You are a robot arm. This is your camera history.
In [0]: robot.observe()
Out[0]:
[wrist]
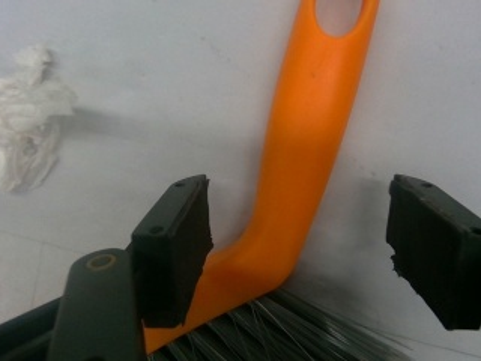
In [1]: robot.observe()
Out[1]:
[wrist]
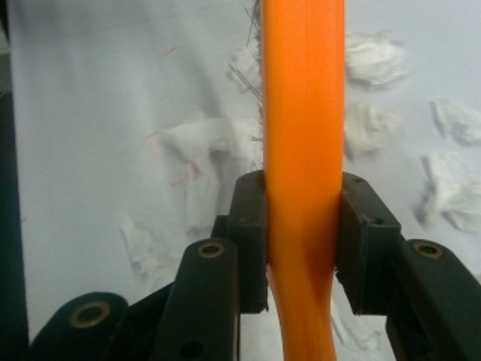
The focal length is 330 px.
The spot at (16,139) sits 9.3 inches from the camera.
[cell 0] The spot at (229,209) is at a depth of 4.7 inches.
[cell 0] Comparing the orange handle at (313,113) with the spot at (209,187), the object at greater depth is the spot at (209,187).
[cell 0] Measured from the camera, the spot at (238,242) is 4.2 inches away.
